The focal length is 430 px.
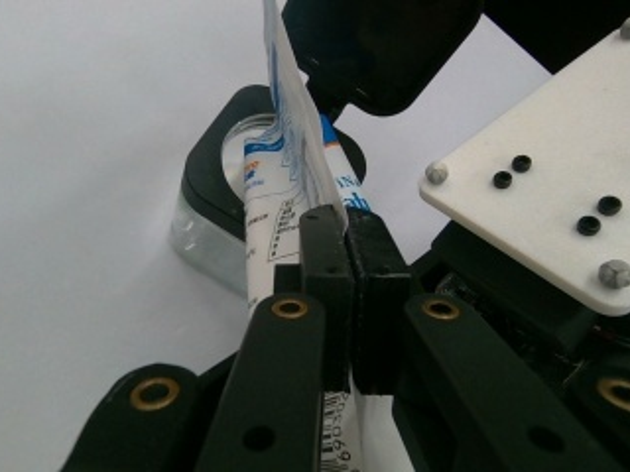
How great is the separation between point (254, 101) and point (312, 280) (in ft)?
0.464

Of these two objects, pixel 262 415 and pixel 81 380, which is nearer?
pixel 262 415

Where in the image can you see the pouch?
[298, 177]

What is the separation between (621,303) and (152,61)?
0.288m

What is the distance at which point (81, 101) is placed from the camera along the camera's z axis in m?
0.251

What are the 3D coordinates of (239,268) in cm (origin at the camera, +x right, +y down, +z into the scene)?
(-4.0, 1.7, 22.4)

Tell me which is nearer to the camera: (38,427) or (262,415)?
(262,415)

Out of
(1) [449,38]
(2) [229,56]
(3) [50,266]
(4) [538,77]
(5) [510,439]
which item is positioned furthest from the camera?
(4) [538,77]

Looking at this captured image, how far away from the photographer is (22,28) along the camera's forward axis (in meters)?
0.255

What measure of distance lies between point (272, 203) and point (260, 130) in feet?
0.210

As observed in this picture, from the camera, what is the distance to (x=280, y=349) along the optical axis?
2.51 inches

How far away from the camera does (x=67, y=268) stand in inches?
8.39

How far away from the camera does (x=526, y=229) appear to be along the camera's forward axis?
122 millimetres

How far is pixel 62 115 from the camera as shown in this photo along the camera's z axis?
0.243 metres

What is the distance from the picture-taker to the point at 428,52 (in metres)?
0.184

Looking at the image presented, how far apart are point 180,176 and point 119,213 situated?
0.044 m

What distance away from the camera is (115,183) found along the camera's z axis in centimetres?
24.0

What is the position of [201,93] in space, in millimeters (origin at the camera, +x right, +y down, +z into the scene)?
(-78, -98, 288)
